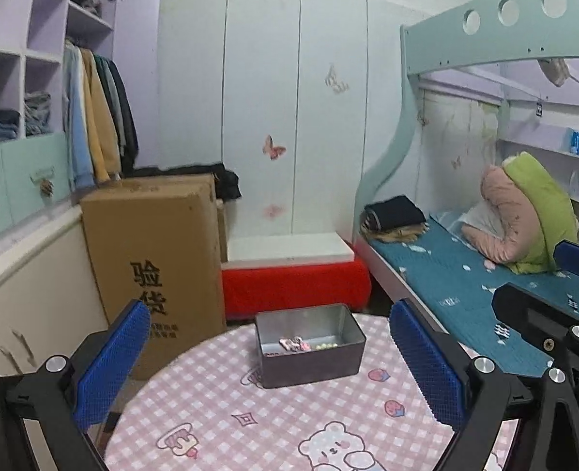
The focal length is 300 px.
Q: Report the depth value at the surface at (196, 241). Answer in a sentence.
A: In camera coordinates, the surface at (196, 241) has a depth of 92.2 cm.
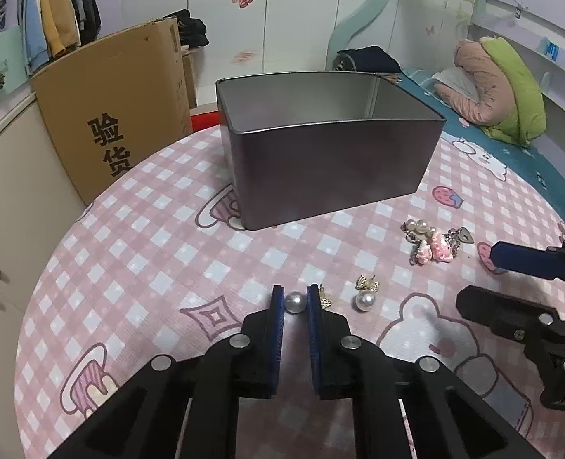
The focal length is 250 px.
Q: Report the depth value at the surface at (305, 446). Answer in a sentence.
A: In camera coordinates, the surface at (305, 446) has a depth of 8.2 cm.
